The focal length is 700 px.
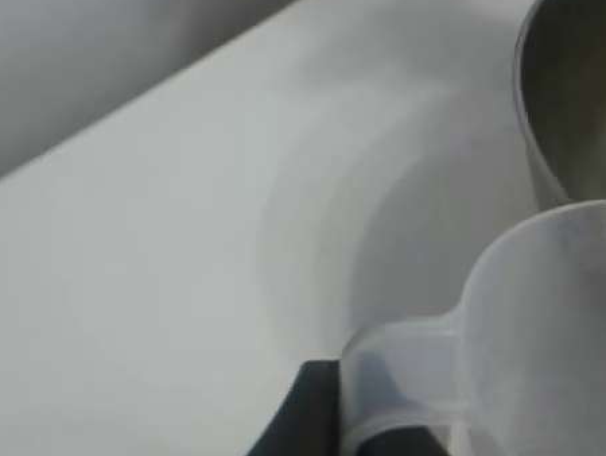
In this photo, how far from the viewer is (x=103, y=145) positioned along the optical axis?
37.8cm

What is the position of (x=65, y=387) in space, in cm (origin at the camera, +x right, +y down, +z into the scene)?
(-9.6, 6.5, 28.9)

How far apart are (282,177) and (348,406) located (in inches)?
9.98

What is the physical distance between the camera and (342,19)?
425 mm

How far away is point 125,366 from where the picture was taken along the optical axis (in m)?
0.29

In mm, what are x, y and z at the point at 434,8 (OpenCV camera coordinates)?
(80, -133, 423)

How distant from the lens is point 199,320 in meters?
0.30

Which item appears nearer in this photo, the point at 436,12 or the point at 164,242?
the point at 164,242

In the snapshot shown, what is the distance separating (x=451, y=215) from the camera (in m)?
0.32

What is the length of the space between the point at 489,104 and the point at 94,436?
0.25 meters

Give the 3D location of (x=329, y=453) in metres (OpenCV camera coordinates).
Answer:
(0.003, 0.030, 0.091)

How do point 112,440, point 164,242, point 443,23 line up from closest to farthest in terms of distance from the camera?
point 112,440
point 164,242
point 443,23

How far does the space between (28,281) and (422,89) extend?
219 millimetres

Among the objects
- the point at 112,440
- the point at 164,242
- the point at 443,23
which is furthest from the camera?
the point at 443,23

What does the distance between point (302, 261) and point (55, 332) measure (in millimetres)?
110

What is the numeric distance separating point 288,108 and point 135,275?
4.92 inches

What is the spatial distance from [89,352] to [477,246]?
6.81 inches

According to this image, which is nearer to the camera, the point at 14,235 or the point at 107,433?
the point at 107,433

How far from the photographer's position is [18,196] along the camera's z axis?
0.36 m

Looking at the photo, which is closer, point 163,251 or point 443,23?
point 163,251

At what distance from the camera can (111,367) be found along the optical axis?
0.29m

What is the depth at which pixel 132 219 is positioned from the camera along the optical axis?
0.34 metres

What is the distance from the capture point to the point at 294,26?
1.397 ft
